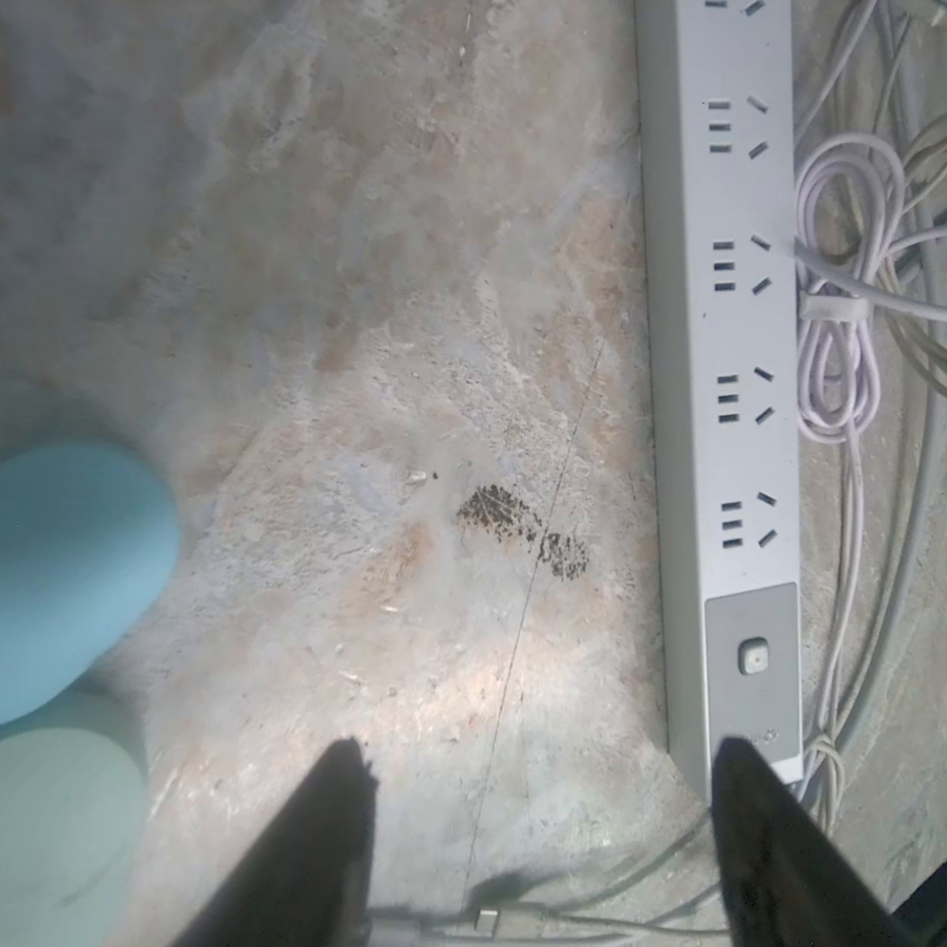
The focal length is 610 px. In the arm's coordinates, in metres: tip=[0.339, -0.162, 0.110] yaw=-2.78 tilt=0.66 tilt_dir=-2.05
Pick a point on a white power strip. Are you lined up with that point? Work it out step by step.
White power strip: at (723, 334)
Spot straight below the gripper: (367, 582)
Gap right in the image ≈ 0.114 m
Gap up in the image ≈ 0.071 m
Image right, in the arm's axes = (cos(yaw), sin(yaw)) = (cos(-2.78), sin(-2.78)) = (-0.935, -0.354)
Image up, in the arm's axes = (-sin(yaw), cos(yaw)) = (0.354, -0.935)
Move = gap right * image right + gap up * image up = 0.114 * (-0.935, -0.354) + 0.071 * (0.354, -0.935) = (-0.081, -0.107) m
Target = tip + move = (0.339, -0.162) + (-0.081, -0.107) = (0.258, -0.269) m
Distance to move = sqrt((-0.081)^2 + (-0.107)^2) = 0.134 m
Lined up (within 0.02 m)? 0.134 >= 0.02, so no
